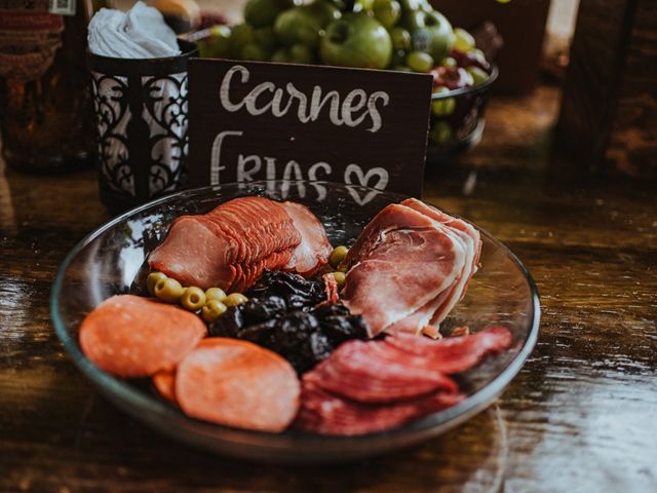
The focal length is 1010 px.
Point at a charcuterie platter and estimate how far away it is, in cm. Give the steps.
Position in the image: (294, 316)
Endpoints: (51, 308), (536, 329)
Size in the image = √((536 - 51)² + (329 - 308)²) = 485 px
True size ≈ 32.5 cm
Distance = focal length × true size / size in the image = 1010 × 32.5 / 485 = 67.7 cm
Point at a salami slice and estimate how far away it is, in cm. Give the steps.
Position in the image: (139, 336)
Endpoints: (79, 338), (205, 332)
Size in the image = √((205 - 79)² + (338 - 332)²) = 126 px
True size ≈ 8.0 cm
Distance = focal length × true size / size in the image = 1010 × 8.0 / 126 = 64.1 cm
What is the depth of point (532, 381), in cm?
69.1
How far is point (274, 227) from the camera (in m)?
0.768
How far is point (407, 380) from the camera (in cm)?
59.4
